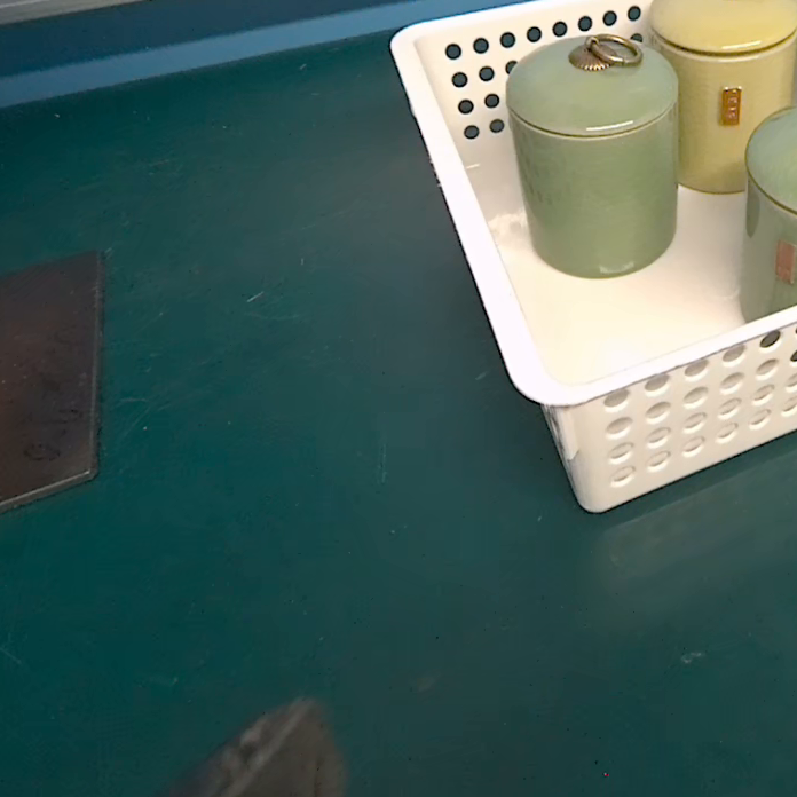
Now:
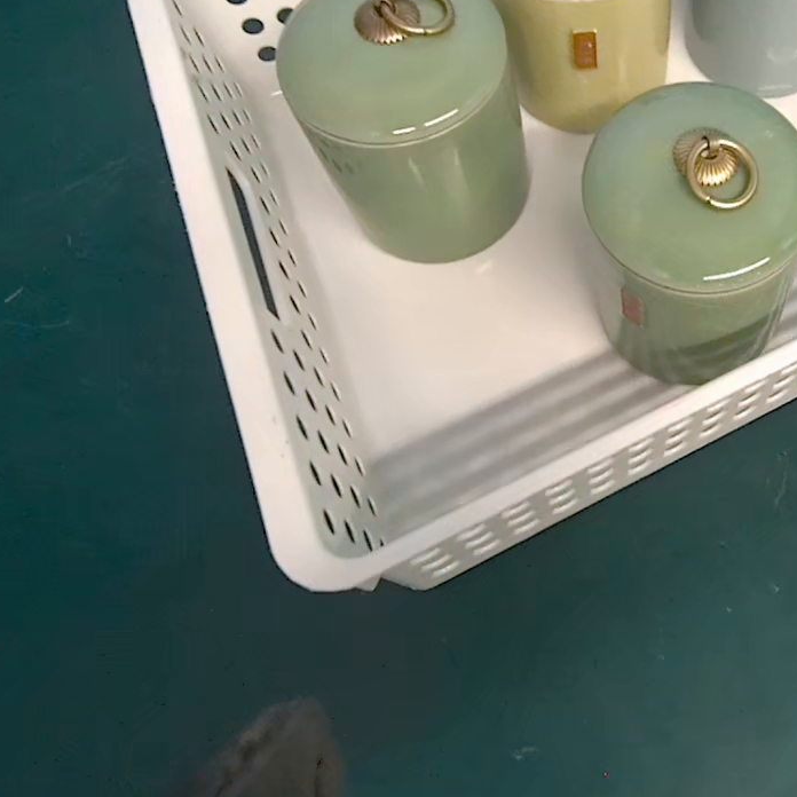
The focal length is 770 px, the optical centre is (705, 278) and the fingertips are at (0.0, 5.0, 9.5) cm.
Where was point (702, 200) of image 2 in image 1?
out of view
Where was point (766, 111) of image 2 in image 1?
out of view
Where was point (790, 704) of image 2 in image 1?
out of view
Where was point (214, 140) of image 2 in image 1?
[457, 147]
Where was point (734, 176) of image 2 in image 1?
out of view
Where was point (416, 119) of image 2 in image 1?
[611, 121]
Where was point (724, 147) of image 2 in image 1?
out of view
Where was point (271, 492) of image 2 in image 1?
[504, 324]
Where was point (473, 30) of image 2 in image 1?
[655, 67]
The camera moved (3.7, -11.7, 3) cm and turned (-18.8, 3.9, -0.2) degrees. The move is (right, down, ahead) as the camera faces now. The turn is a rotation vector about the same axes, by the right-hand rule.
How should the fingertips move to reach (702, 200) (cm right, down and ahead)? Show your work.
Same point in image 1: out of view, so can't triangulate
Depth ≈ 24.3 cm
Right of the camera ≈ -0.1 cm
Down from the camera ≈ -2.3 cm
From the fingertips = (right, down, depth) - fingertips = (-0.1, -2.3, 24.3) - (0.0, 5.0, 9.5) = (-0.1, -7.3, 14.8) cm
If I closed now, would that point be between the fingertips? no
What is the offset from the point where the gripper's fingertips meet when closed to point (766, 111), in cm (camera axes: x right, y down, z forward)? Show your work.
Same point in image 1: out of view, so can't triangulate
Depth ≈ 26.4 cm
Right of the camera ≈ 2.1 cm
Down from the camera ≈ -5.4 cm
From the fingertips = (right, down, depth) - fingertips = (2.1, -5.4, 26.4) - (0.0, 5.0, 9.5) = (2.1, -10.4, 16.9) cm
If I closed now, would that point be between the fingertips? no
